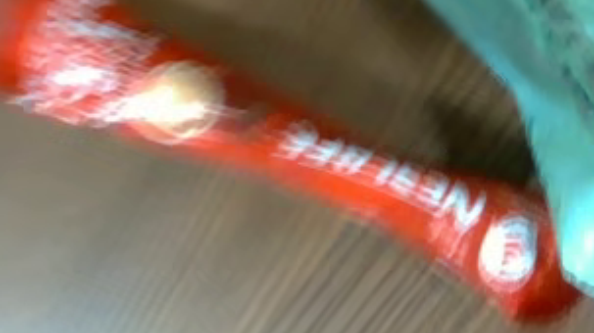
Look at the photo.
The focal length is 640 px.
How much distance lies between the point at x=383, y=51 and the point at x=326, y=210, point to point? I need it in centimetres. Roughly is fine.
4 cm.
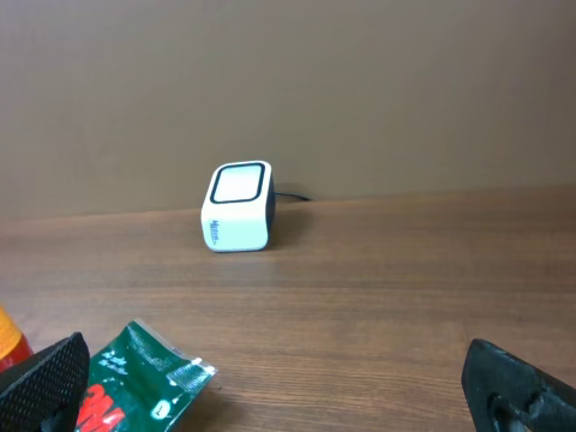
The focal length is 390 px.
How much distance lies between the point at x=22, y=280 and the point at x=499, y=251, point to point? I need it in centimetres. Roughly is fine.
63 cm.
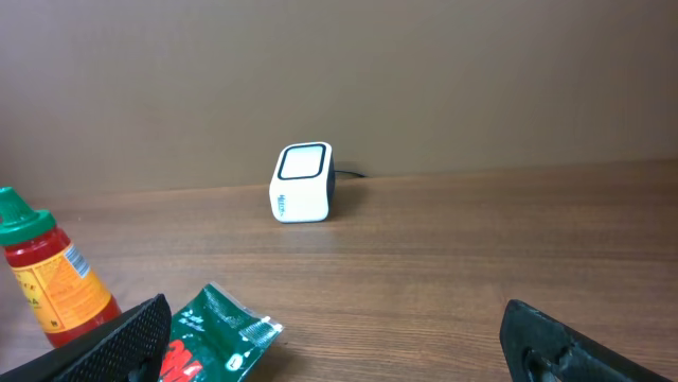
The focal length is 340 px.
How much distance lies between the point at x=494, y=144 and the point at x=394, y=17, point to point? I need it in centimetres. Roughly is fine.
27 cm.
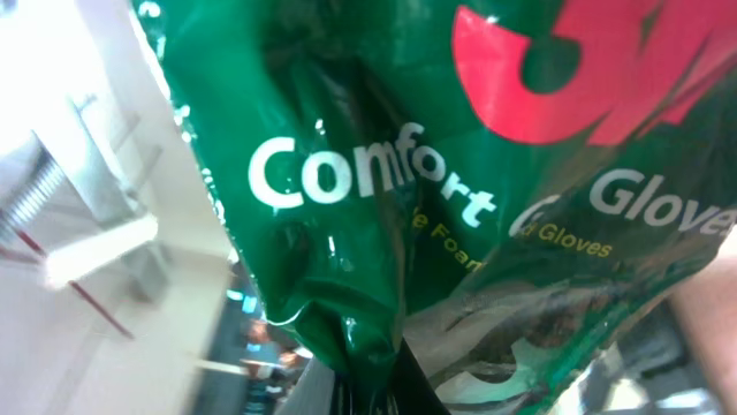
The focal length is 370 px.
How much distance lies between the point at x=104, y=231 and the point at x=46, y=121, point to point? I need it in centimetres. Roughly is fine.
112 cm.
